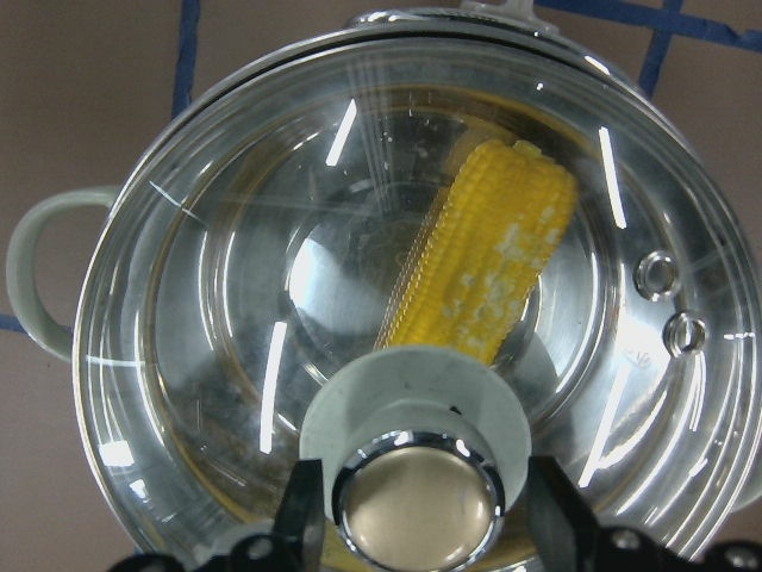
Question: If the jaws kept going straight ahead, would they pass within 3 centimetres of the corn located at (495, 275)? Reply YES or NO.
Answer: NO.

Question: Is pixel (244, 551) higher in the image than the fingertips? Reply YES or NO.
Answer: NO.

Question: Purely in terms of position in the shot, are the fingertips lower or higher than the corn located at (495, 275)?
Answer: Lower.

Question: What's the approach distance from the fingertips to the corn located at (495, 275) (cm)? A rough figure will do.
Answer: About 7 centimetres.

